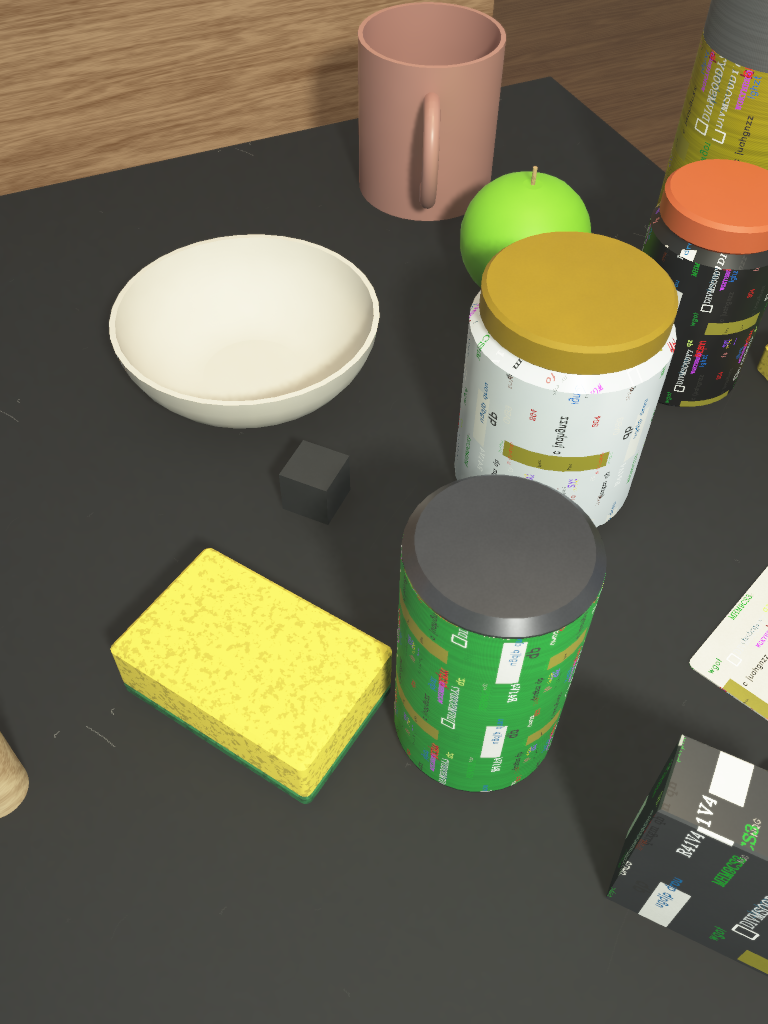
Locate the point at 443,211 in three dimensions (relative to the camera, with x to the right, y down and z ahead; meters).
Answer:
(0.040, -0.200, 0.625)

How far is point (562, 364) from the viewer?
373 millimetres

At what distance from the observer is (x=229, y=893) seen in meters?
0.349

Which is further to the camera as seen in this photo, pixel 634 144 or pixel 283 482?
pixel 634 144

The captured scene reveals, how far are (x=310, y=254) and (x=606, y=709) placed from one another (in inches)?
11.82

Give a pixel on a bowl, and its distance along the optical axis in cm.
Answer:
(245, 329), 54.8 cm

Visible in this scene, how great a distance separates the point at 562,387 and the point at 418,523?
0.109 meters

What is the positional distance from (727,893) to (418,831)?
0.115 m

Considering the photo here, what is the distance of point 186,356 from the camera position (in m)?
0.530

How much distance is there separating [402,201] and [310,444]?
0.240m

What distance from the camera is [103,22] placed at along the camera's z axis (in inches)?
27.69

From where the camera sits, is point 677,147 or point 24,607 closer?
point 24,607

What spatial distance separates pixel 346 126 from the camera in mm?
707

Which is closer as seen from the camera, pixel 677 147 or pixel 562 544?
pixel 562 544

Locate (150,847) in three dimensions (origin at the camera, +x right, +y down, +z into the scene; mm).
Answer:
(-89, 128, 359)

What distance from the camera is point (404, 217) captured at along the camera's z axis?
2.065ft

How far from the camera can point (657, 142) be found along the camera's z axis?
1.982 m

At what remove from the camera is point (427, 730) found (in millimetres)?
347
